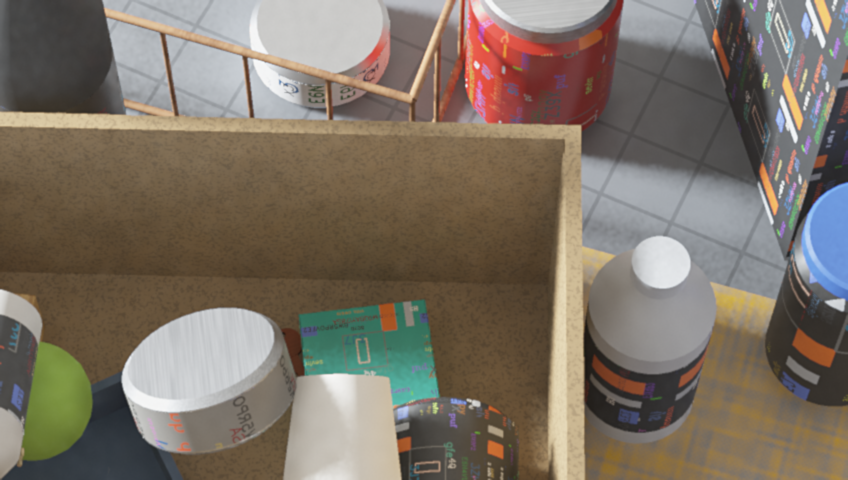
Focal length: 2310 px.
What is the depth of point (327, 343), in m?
1.304
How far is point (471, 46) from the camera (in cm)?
136.5
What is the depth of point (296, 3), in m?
1.413
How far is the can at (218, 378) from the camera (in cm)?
116.2
